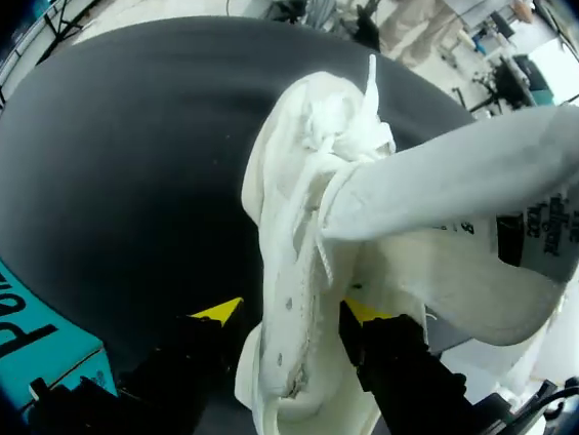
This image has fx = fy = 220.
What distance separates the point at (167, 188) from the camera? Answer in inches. 5.9 in
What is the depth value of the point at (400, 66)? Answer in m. 0.226 m
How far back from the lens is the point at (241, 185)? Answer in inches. 6.4 in
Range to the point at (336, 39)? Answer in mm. 208 mm
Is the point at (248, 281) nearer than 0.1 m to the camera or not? nope
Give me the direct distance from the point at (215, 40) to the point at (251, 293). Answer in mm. 266 mm
